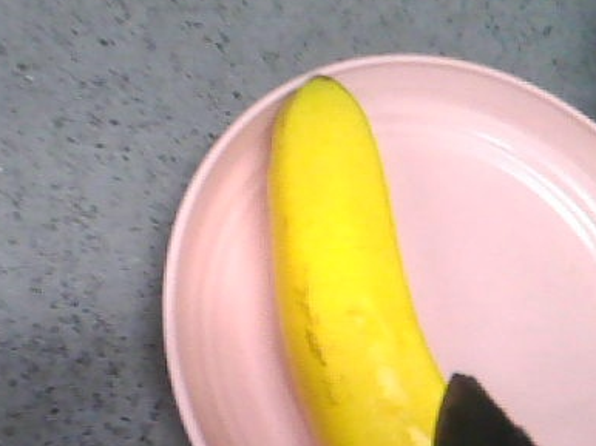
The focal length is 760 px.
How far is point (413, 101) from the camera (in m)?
0.28
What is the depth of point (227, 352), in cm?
24.1
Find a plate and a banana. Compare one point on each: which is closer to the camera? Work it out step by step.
Plate: at (545, 292), depth ~ 27.6 cm
Banana: at (345, 307), depth ~ 21.7 cm
Comparison: 21.7 < 27.6
Answer: banana
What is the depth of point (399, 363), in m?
0.21
